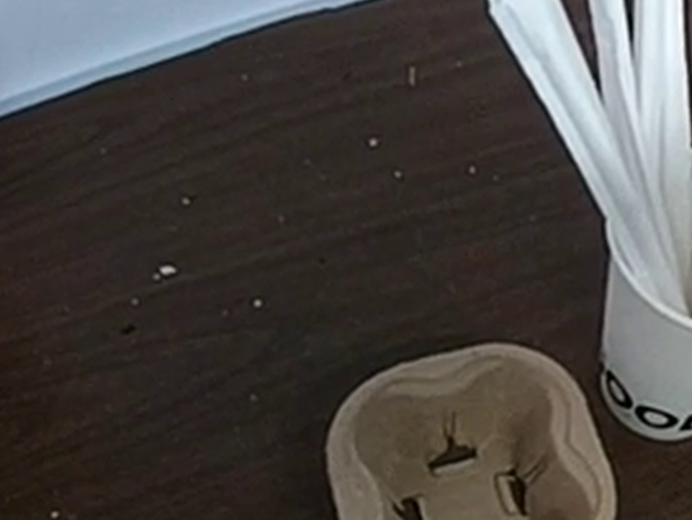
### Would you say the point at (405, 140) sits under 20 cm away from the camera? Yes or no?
no

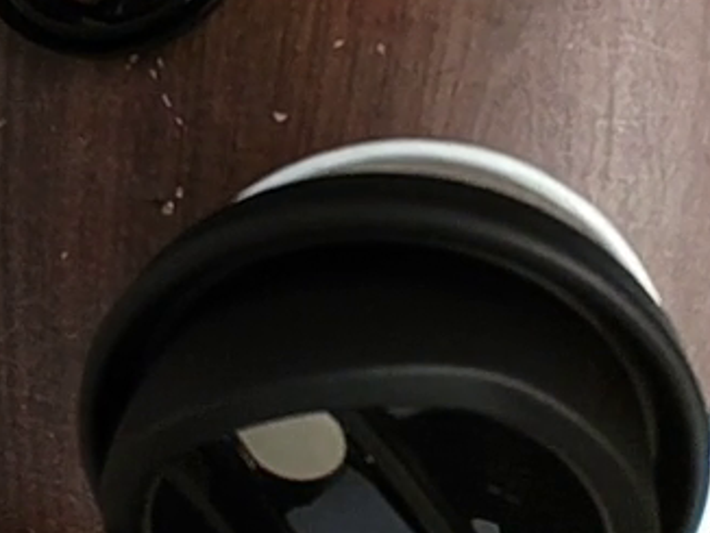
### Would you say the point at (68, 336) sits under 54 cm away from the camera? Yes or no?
yes

